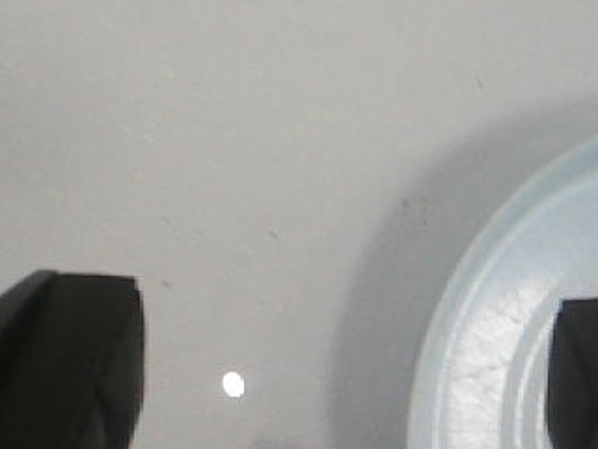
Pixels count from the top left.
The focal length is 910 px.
Question: Please tell me the depth of the point at 220,284 as seen from the camera. In mm, please.
Answer: 254

Question: What distance is the point at 194,438 from the camera at in mm?
Answer: 255

Question: i need the depth for the point at 475,15
In mm, please.
Answer: 264

Question: Looking at this photo, what's the depth of the point at 114,231 in mm?
Answer: 247

Question: Calculate the distance from the point at 114,231 to the point at 220,284. In mm, please.
Answer: 32

Question: Please give distance of the point at 475,15 from the point at 339,295. In mm, please.
Answer: 91

